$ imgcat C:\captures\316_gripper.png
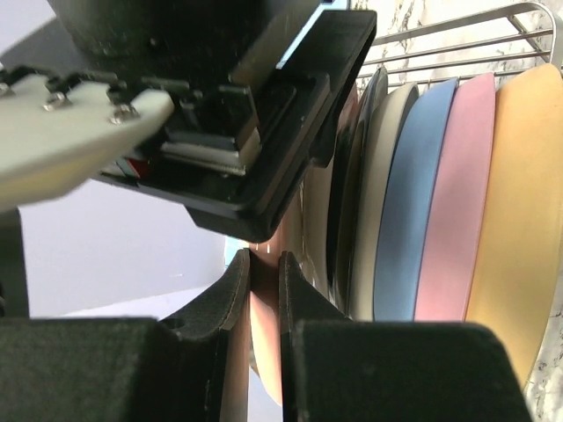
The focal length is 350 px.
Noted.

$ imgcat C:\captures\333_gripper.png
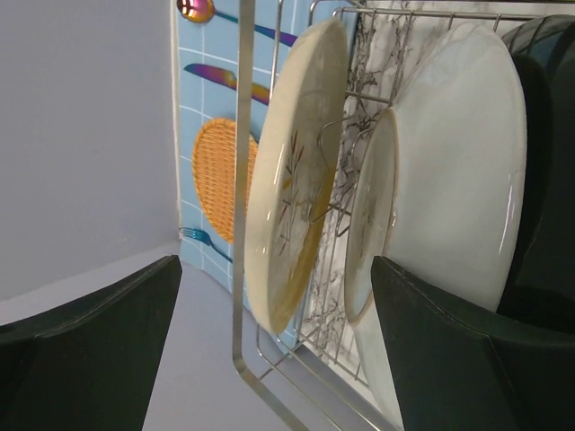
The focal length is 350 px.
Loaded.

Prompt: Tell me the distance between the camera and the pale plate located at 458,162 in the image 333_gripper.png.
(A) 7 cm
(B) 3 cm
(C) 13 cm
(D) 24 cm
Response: C

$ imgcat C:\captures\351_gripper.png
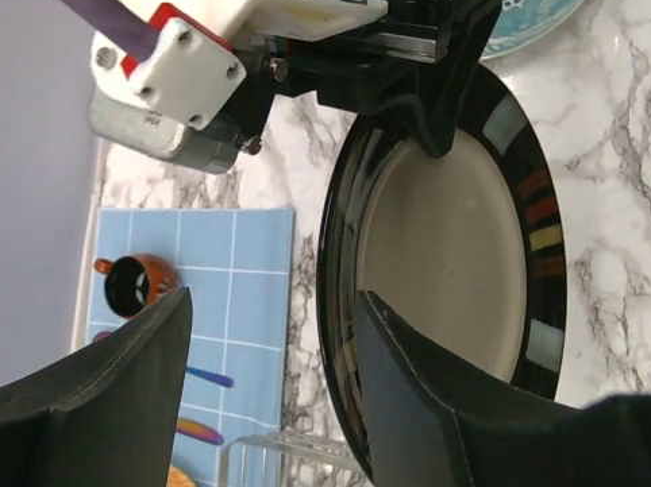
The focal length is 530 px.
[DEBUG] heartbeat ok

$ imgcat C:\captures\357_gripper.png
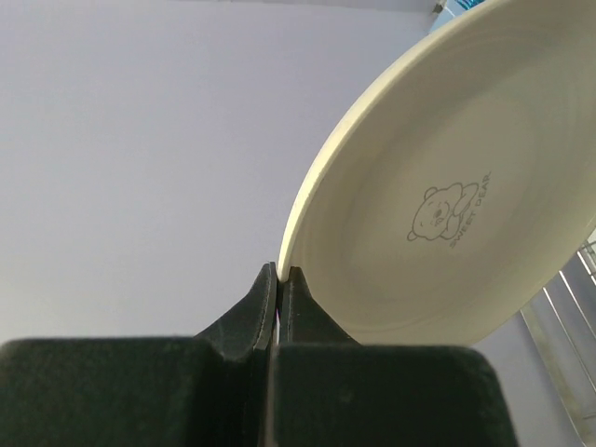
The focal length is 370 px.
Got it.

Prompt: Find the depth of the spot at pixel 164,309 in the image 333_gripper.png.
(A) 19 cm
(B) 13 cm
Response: B

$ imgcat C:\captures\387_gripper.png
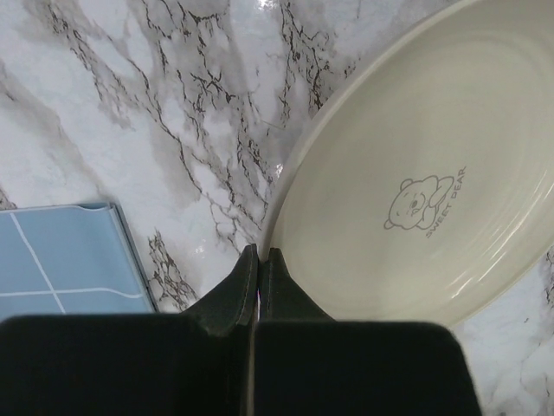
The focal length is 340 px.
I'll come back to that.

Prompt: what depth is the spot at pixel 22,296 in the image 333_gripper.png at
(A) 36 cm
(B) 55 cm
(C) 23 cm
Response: B

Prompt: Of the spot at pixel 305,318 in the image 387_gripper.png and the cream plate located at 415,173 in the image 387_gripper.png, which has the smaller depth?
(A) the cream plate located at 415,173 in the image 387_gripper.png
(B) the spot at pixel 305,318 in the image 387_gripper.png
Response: B

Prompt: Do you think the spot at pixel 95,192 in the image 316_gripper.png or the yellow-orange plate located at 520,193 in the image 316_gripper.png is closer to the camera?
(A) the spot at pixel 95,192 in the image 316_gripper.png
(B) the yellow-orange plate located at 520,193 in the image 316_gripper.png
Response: B

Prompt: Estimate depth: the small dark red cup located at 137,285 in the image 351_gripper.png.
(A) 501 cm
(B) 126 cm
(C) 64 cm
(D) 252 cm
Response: C

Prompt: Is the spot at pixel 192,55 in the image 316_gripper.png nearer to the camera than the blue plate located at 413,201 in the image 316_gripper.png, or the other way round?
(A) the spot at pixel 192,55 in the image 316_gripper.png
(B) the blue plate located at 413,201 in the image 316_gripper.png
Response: A

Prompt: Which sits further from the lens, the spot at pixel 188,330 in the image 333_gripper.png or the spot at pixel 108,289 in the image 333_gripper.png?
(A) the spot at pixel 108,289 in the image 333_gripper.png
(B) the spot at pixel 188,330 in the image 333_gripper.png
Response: B

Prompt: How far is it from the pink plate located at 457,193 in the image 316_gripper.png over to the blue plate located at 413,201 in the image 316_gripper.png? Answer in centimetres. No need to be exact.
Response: 2 cm

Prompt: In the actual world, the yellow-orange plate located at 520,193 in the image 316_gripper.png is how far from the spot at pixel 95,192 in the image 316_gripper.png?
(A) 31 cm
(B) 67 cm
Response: B

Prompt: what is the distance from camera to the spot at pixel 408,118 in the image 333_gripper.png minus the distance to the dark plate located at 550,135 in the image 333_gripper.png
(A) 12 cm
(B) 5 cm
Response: B

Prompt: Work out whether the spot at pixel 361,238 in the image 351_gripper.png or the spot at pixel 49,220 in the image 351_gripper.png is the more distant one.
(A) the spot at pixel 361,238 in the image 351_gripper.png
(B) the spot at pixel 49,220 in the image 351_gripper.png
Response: B

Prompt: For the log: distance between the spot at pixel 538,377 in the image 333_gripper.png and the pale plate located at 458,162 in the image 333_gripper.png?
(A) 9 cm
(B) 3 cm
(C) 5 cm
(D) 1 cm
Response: A

